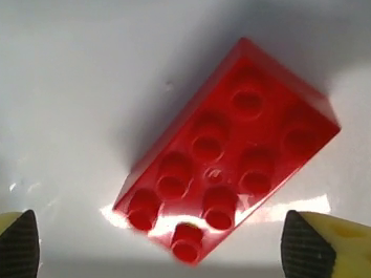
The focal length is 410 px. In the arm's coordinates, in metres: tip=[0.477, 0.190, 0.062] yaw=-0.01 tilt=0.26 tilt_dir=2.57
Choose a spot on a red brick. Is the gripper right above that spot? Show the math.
Red brick: pixel (228, 149)
Going straight down, the gripper lands at: (178, 175)
Error right in the picture: about 0.013 m
Error up in the picture: about 0.010 m
Picture right, in the arm's axes = (cos(yaw), sin(yaw)) = (cos(-0.01), sin(-0.01)) = (1.000, -0.010)
Picture up, in the arm's axes = (-sin(yaw), cos(yaw)) = (0.010, 1.000)
Move = error right * picture right + error up * picture up = 0.013 * (1.000, -0.010) + 0.010 * (0.010, 1.000) = (0.013, 0.010) m
New position = tip + move = (0.477, 0.190) + (0.013, 0.010) = (0.490, 0.200) m
Distance to move = sqrt(0.013^2 + 0.010^2) = 0.016 m
Lined up (within 0.02 m)? 0.016 < 0.02, so yes
